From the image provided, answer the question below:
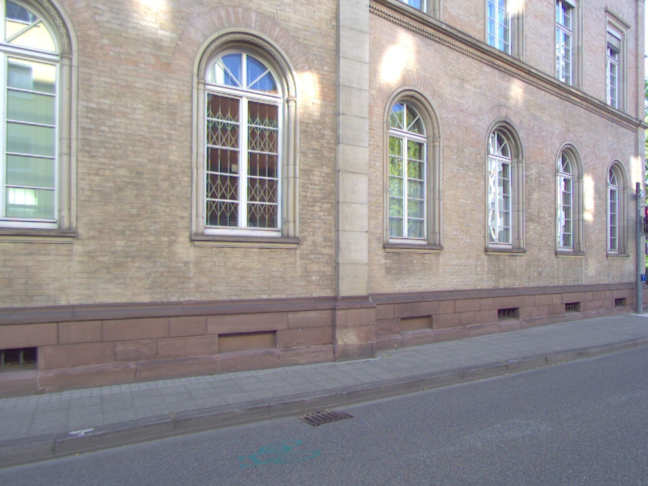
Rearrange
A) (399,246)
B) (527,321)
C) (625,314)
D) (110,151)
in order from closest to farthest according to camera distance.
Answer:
1. (110,151)
2. (399,246)
3. (527,321)
4. (625,314)

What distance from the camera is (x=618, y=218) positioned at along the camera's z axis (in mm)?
13929

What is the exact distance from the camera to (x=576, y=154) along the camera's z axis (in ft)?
39.9

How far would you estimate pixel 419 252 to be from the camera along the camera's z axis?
842 centimetres

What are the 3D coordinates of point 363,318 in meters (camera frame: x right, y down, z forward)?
(0.63, 1.14, 6.96)

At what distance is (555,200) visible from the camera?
12.0 m

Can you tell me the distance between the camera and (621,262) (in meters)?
13.8

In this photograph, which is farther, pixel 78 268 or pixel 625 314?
pixel 625 314

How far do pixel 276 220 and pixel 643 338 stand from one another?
8183 mm

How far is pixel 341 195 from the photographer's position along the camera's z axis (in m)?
6.92

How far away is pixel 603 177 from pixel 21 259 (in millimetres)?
14344

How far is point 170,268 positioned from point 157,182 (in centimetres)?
108

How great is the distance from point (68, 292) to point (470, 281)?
7270 mm

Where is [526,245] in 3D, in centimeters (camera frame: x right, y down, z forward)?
(492, 6, 1063)

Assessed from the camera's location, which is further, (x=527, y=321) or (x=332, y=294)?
(x=527, y=321)

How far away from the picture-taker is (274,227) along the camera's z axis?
678 centimetres

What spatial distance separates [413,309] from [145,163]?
16.6 ft

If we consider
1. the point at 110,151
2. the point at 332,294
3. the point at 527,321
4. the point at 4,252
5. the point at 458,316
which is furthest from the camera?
the point at 527,321

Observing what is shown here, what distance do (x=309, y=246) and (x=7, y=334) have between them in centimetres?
384

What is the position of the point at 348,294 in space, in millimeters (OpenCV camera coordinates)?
(397, 773, 6943)

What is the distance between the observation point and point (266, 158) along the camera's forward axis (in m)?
8.14

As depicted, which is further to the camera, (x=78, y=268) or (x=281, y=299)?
(x=281, y=299)

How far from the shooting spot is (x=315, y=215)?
684 centimetres
